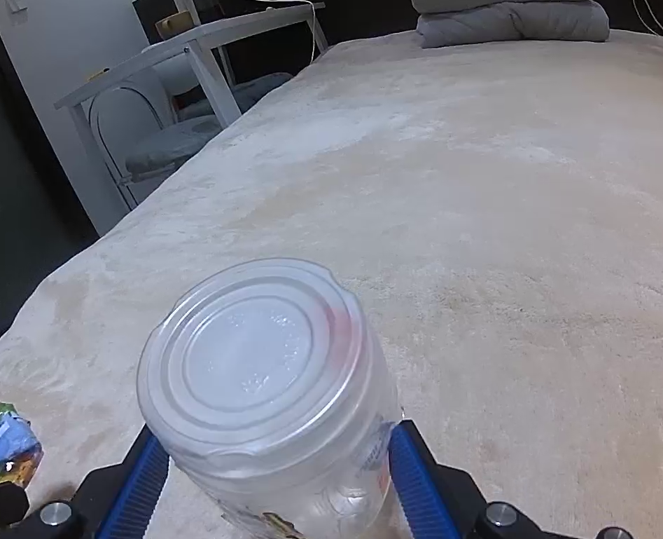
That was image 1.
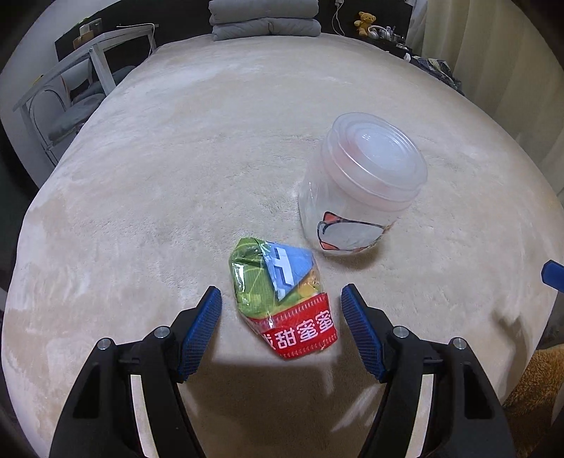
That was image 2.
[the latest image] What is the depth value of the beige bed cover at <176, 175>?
roughly 16.7 cm
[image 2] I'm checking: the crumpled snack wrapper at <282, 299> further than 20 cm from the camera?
no
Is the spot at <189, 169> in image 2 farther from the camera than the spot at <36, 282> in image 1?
no
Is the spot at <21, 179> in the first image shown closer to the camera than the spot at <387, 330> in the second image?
no
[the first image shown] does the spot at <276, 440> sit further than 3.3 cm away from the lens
yes
